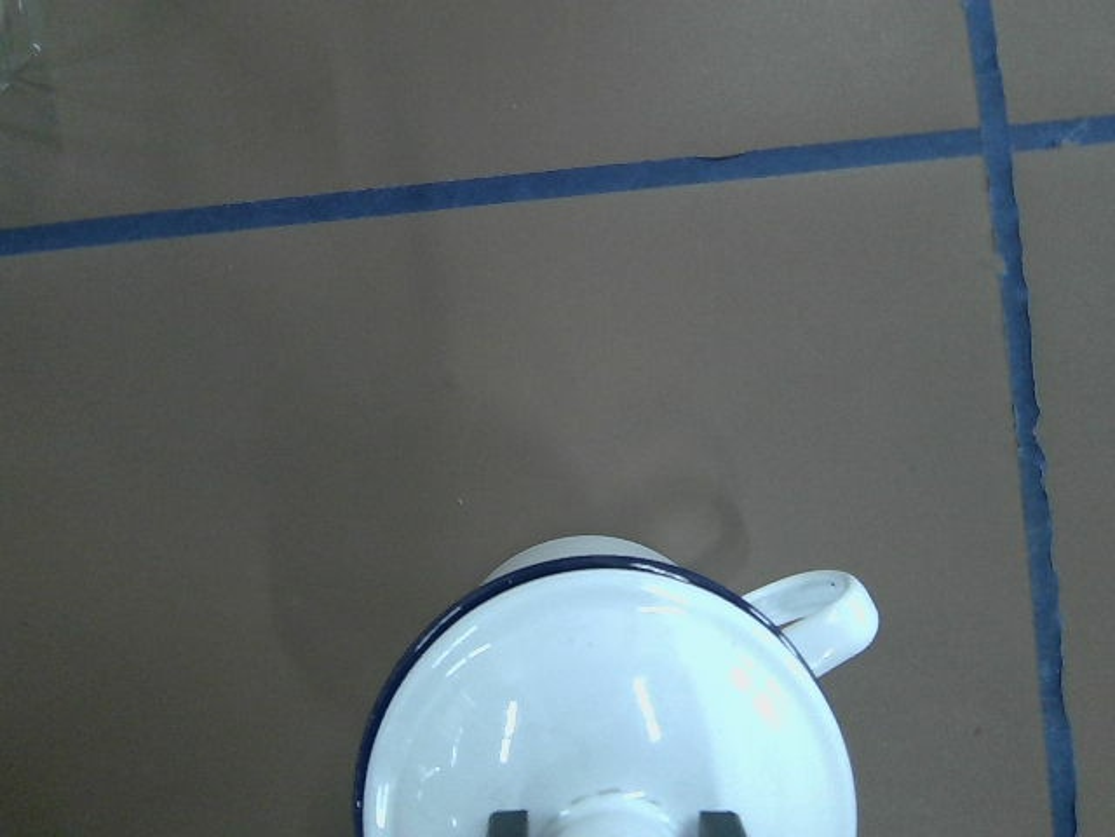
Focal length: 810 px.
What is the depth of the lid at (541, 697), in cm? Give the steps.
Physical span ≈ 9.8 cm
Edge pixels: (380, 697), (823, 697)
Span in the image = 823 - 380 = 443 px
Depth = focal length · physical span / span in the image = 810 · 9.8 / 443 = 17.9 cm
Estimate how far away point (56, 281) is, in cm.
28.8
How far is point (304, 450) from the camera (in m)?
0.286
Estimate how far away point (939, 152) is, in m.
0.284
